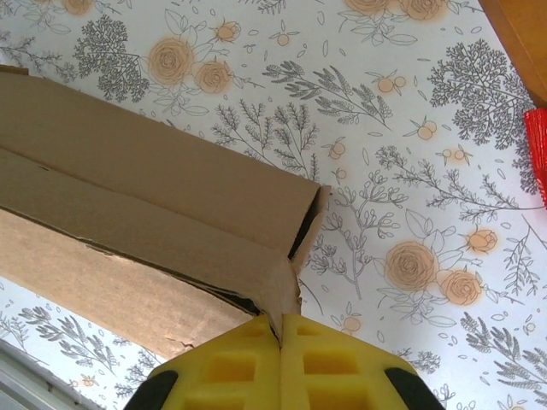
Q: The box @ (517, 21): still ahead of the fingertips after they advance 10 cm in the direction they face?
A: Yes.
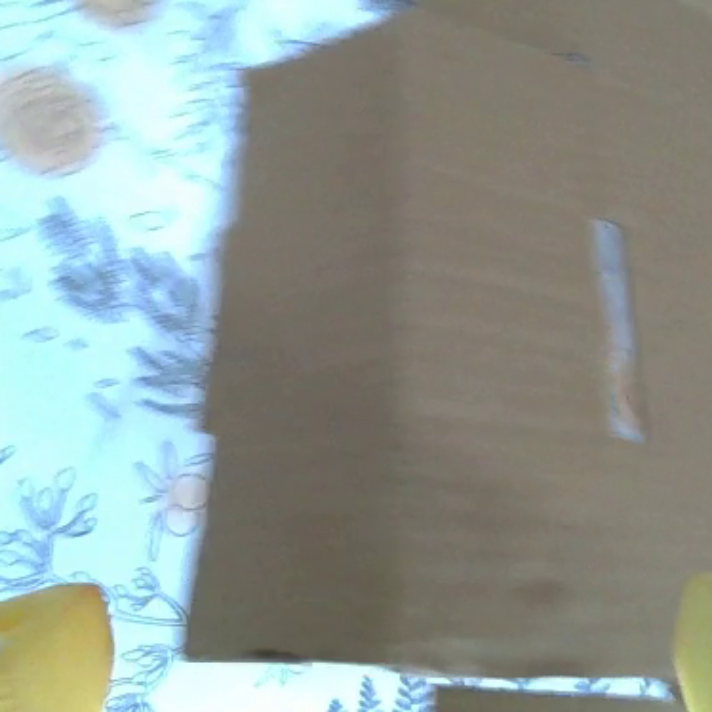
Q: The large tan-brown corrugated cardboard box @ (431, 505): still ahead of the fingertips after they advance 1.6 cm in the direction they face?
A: Yes.
